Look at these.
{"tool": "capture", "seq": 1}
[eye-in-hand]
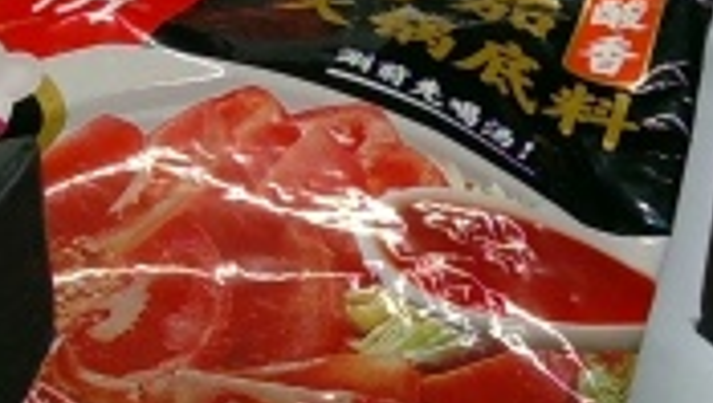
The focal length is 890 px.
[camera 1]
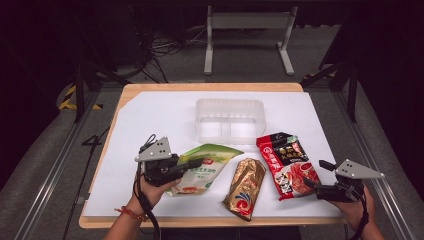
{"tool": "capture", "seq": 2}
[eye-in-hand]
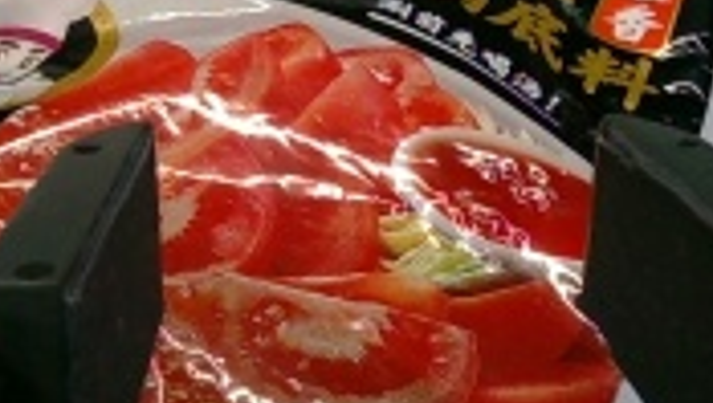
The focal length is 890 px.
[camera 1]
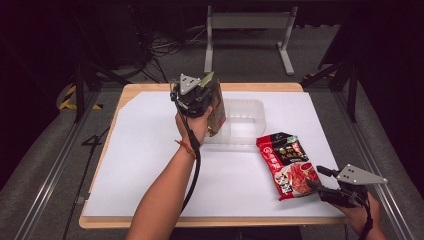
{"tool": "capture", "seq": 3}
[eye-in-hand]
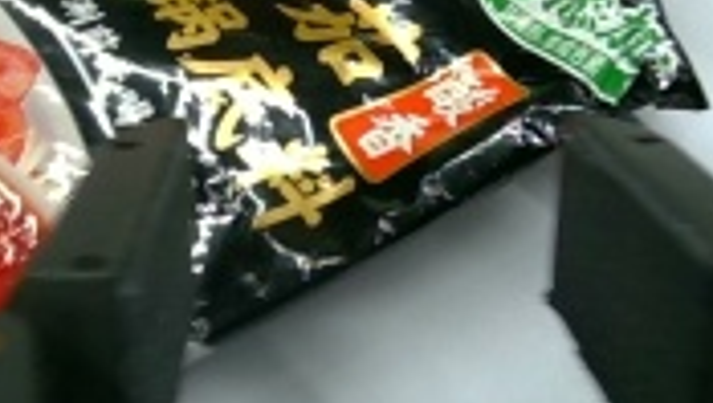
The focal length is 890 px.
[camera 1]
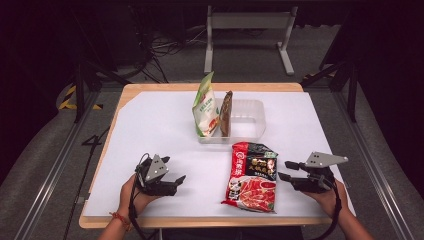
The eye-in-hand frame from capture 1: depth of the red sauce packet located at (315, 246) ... 0.137 meters
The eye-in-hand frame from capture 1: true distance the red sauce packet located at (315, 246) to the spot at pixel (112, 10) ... 0.064 meters
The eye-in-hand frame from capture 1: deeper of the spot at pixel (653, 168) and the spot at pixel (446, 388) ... The spot at pixel (653, 168)
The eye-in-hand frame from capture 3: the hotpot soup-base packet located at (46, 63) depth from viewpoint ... 0.145 meters
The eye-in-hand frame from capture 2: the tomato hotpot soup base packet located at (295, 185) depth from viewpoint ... 0.140 meters
